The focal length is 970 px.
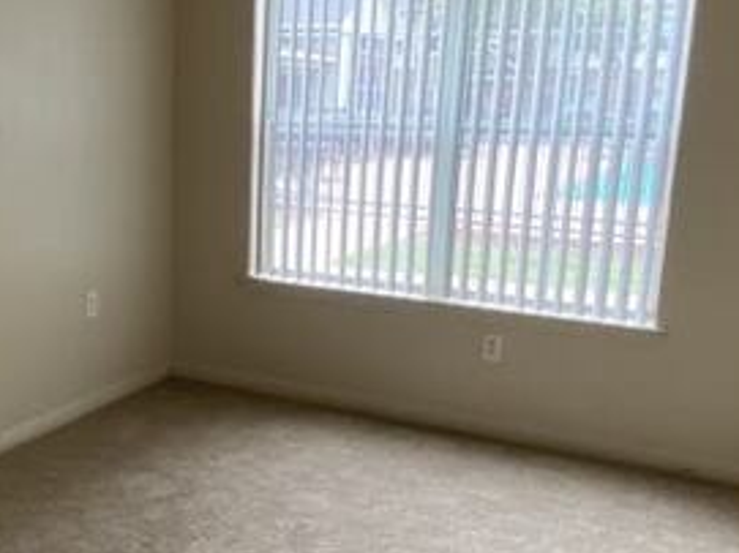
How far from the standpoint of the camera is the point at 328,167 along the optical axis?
165 inches

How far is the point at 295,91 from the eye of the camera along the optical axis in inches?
164

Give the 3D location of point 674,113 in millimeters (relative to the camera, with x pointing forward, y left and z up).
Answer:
(3592, -1044, 569)

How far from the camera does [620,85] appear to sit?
3646 millimetres

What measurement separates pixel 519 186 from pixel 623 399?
90cm

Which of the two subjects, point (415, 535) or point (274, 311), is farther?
point (274, 311)

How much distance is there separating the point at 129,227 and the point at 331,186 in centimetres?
89

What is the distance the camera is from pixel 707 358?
3699 mm

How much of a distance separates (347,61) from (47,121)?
4.16 feet

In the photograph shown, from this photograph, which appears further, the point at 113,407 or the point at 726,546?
the point at 113,407

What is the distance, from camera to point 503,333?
397 centimetres

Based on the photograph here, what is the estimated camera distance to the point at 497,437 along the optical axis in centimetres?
402

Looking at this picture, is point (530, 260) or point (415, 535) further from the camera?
point (530, 260)

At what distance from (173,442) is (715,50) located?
2.38 metres

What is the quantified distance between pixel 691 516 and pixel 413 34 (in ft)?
6.71

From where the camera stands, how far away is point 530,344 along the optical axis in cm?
394

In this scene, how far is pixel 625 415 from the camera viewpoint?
152 inches

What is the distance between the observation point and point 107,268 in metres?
4.00

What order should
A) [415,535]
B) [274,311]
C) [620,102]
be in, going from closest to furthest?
1. [415,535]
2. [620,102]
3. [274,311]

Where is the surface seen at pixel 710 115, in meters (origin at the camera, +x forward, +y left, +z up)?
(3.53, -1.14, 0.55)

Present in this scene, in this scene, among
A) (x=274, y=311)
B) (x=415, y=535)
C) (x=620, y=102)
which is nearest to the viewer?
(x=415, y=535)

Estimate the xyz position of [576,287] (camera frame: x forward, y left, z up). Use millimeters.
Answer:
(3866, -773, -44)

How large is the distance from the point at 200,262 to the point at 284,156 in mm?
642
